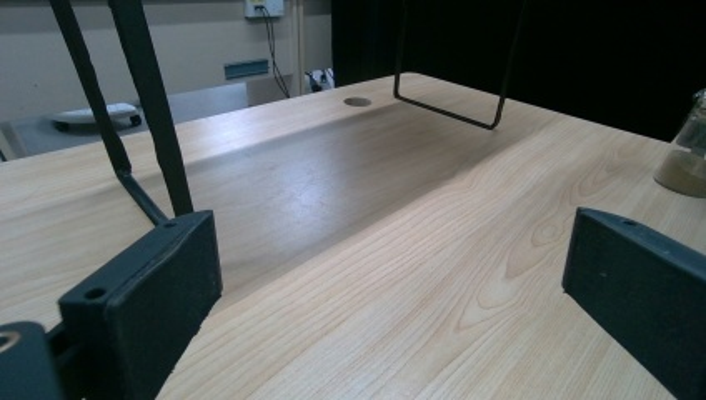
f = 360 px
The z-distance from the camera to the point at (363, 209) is 41.8 cm.
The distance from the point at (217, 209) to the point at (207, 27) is 142.7 cm.
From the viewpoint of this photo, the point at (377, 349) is 26.3 cm away.
